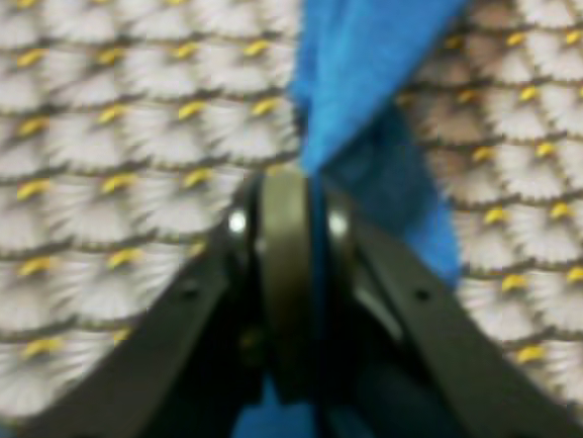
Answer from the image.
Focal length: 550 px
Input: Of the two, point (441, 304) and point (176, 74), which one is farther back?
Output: Looks like point (176, 74).
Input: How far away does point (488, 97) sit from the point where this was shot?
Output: It's about 0.224 m away.
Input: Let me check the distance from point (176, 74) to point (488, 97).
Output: Best guess: 0.123 m.
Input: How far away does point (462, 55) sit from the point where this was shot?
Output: Its depth is about 0.229 m.
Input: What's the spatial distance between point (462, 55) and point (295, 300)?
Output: Just about 0.168 m.
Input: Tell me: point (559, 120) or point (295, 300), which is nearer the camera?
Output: Point (295, 300) is nearer.
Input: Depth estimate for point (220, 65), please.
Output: About 0.218 m from the camera.
